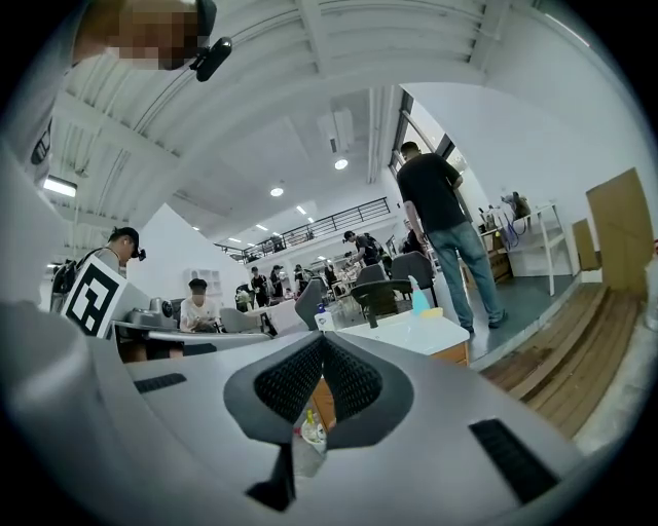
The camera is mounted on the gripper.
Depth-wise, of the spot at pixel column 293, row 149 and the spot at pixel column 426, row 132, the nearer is the spot at pixel column 426, row 132.
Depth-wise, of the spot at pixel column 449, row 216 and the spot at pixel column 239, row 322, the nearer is the spot at pixel column 449, row 216.
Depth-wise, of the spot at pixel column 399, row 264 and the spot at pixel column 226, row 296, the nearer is the spot at pixel column 399, row 264.
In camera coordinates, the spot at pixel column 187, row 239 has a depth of 3.16 meters.
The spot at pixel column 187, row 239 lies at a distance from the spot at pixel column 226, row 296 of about 1.85 meters.
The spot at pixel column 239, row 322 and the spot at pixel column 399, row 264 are 1.74 meters apart.
